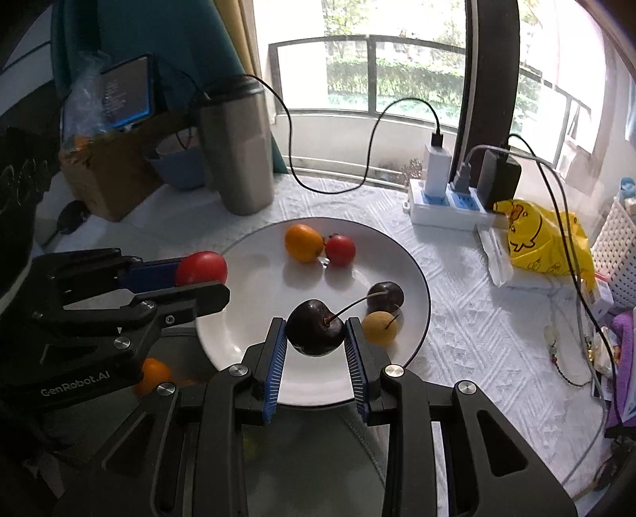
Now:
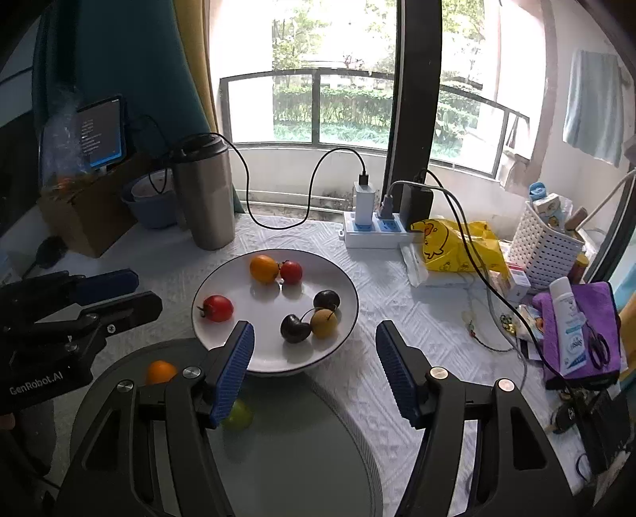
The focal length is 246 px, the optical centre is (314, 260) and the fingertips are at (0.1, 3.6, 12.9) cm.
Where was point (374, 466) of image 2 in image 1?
out of view
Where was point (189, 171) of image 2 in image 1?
[215, 116]
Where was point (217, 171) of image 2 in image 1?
[250, 116]
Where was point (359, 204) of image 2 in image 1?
[432, 170]
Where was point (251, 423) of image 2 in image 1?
[258, 461]
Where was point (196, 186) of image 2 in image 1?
[224, 134]
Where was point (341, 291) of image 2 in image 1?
[406, 283]
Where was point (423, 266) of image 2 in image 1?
[507, 260]
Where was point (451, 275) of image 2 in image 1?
[538, 276]
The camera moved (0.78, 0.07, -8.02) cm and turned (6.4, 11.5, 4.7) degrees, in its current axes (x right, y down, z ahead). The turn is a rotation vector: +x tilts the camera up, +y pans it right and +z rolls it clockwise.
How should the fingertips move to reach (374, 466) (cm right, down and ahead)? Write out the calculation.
Same point in image 1: out of view, so can't triangulate
Depth ≈ 14.1 cm
Right of the camera ≈ 4.9 cm
Down from the camera ≈ 16.7 cm
Offset = (right, down, depth) − fingertips = (4.9, 16.7, 14.1) − (0.1, 3.6, 12.9) = (4.8, 13.1, 1.2) cm
Between the fingers? no
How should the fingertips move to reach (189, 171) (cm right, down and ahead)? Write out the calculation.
Same point in image 1: (215, 116)
Lens distortion: large, but it has little effect on this depth
With the camera's turn undone = (215, 116) rotated by (-6.4, -11.5, -4.7) degrees = (148, 148)
Shift in x = 148 − 189 = -41 px
Pixels from centre = 148 − 314 = -166 px
Depth = (focal length × move right − pixels from centre × move ahead) / shift = (246 × 0.78 − (-166) × (-8.02)) / (-41) = (191.88 − 1331.32) / (-41) = -1139.44 / (-41) = 27.8 cm
Right of the camera ≈ -16.5 cm
Down from the camera ≈ -11.7 cm
Offset = (right, down, depth) − fingertips = (-16.5, -11.7, 27.8) − (0.1, 3.6, 12.9) = (-16.6, -15.3, 14.9) cm
Between the fingers? no
